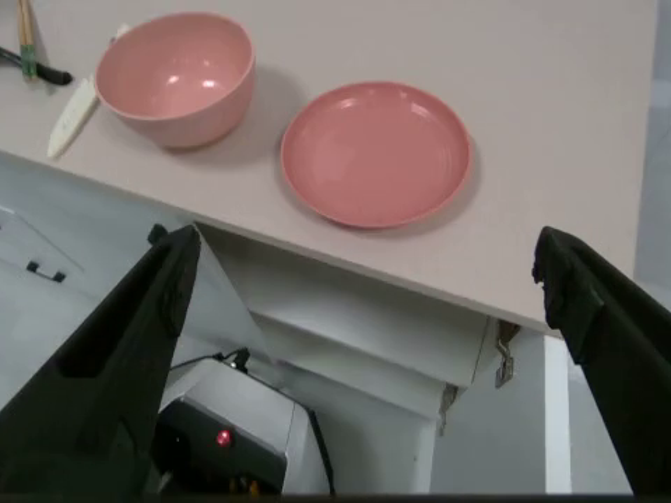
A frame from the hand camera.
1. is the plate over 8 inches wide
(yes/no)
no
2. How far away from the viewer does the white knife sit?
roughly 18.9 inches
3. Quick check: how far is the white knife at pixel (81,104) from the plate at pixel (376,151)?
roughly 12.5 inches
4. camera to the plate distance pls
roughly 16.8 inches
5. Say the depth of the bowl.
roughly 18.1 inches
